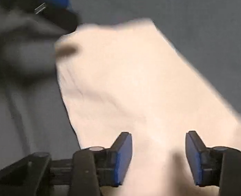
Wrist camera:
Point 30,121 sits 0.220 m from the camera.
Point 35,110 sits 0.228 m from the camera.
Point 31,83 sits 0.251 m from the camera.
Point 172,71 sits 0.233 m from the camera.
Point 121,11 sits 0.321 m from the camera.
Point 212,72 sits 0.233 m from the camera.
